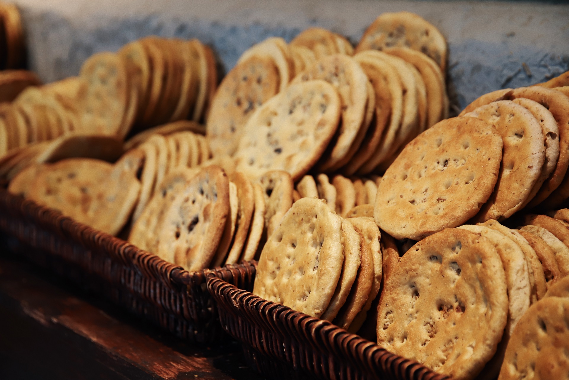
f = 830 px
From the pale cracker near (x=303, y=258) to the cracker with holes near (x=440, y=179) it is 4 in.
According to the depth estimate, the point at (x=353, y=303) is 21 in from the camera.
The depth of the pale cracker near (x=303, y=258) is 22 in.
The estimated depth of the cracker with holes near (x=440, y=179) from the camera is 22 in.
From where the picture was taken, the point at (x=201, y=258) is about 24 in away.
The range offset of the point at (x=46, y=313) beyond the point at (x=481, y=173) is 7 in.
